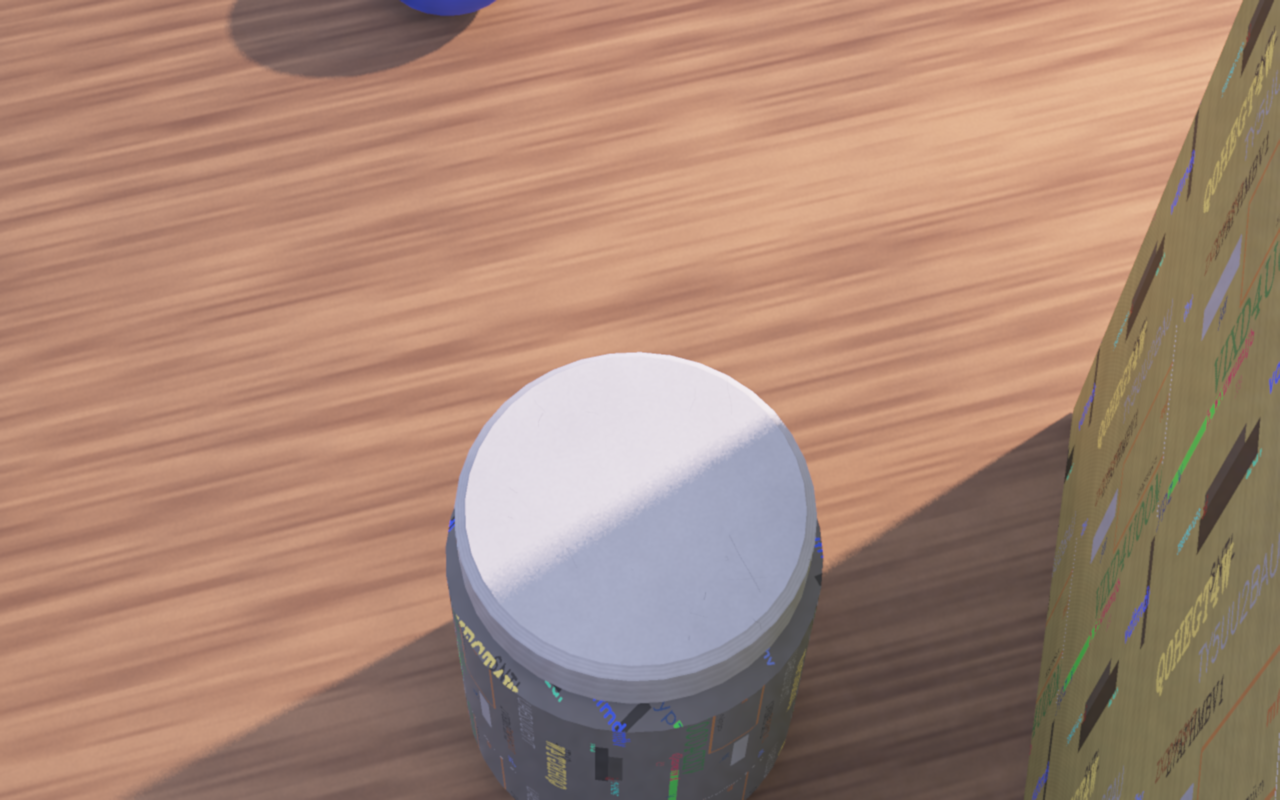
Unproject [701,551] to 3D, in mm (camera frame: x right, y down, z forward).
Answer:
(11, 26, 369)

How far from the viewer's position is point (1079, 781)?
37.5 centimetres

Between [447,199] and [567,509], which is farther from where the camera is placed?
[447,199]

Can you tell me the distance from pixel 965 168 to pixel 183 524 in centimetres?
20.7

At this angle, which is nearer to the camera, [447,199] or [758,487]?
[758,487]

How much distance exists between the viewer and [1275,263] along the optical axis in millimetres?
290

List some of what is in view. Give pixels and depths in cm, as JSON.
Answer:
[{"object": "jar", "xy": [633, 583], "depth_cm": 36.6}]

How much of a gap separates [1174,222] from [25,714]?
0.845 ft

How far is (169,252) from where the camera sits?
50.8cm

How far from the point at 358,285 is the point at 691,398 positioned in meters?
0.145

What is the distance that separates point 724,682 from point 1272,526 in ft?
0.442

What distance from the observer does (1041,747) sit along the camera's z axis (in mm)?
434

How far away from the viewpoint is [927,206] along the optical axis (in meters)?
0.517

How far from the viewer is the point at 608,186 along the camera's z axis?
1.701 ft

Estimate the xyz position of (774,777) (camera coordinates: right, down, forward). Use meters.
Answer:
(0.028, 0.080, 0.448)

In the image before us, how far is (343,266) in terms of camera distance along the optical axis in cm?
50.6

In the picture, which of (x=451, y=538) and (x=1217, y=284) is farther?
(x=451, y=538)

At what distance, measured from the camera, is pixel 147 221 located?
1.679ft
